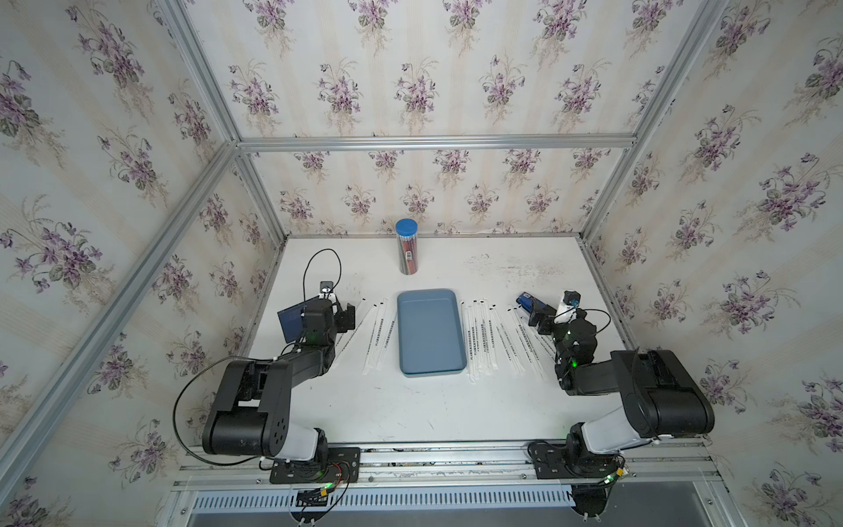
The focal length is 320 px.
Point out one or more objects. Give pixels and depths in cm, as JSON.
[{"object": "pencil tube with blue lid", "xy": [407, 229], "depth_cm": 97.8}]
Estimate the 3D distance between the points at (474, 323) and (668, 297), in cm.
54.8
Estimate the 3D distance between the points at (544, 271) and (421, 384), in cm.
58.7
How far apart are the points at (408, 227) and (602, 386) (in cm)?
63.7
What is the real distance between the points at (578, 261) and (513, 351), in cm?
47.1
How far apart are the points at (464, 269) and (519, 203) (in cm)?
32.3
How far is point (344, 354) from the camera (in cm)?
92.5
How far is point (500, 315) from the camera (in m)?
1.006
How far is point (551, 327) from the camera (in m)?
0.833
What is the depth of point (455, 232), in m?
1.273
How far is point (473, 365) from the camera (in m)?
0.905
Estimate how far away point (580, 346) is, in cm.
69.3
